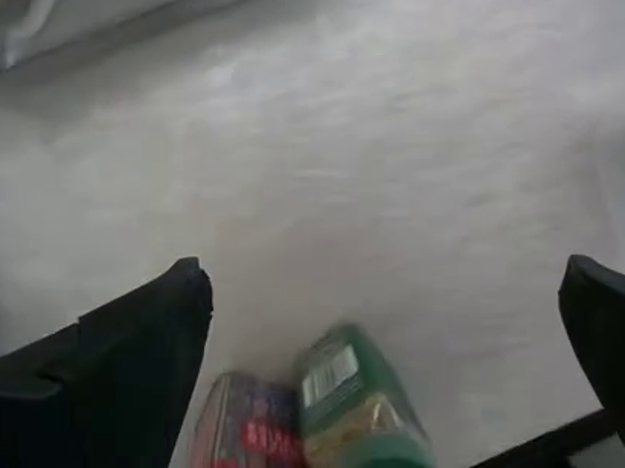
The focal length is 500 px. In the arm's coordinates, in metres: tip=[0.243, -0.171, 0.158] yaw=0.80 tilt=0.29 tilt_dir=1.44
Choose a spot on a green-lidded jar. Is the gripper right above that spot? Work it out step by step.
Green-lidded jar: pixel (351, 404)
Going straight down, the gripper lands at: (291, 184)
Gap right in the image ≈ 0.010 m
Gap up in the image ≈ -0.073 m
Image right, in the arm's axes = (cos(yaw), sin(yaw)) = (cos(0.80), sin(0.80)) = (0.697, 0.717)
Image up, in the arm's axes = (-sin(yaw), cos(yaw)) = (-0.717, 0.697)
Move = gap right × image right + gap up × image up = 0.010 × (0.697, 0.717) + (-0.073) × (-0.717, 0.697) = (0.059, -0.044) m
Target = tip + move = (0.243, -0.171) + (0.059, -0.044) = (0.302, -0.215) m
Distance to move = √(0.059² + (-0.044)²) = 0.074 m
Lined up (within 0.02 m)? 0.074 ≥ 0.02, so no
